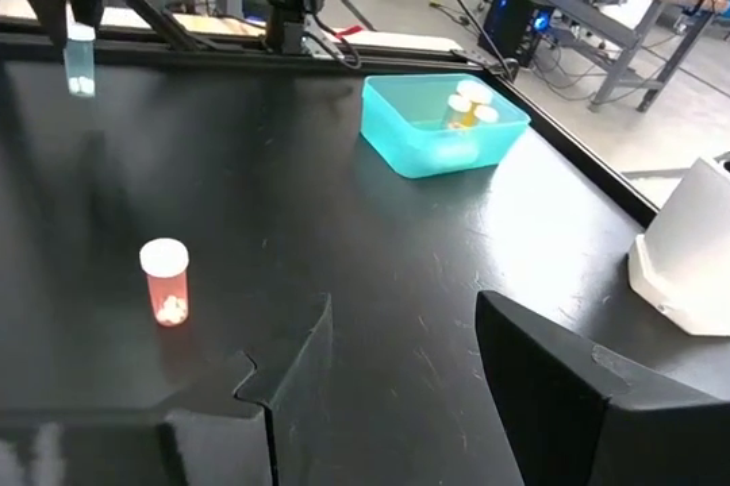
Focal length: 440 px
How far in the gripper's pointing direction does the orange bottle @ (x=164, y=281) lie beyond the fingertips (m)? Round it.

0.15m.

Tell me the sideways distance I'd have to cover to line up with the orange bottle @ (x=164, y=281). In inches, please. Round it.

Left: 5in.

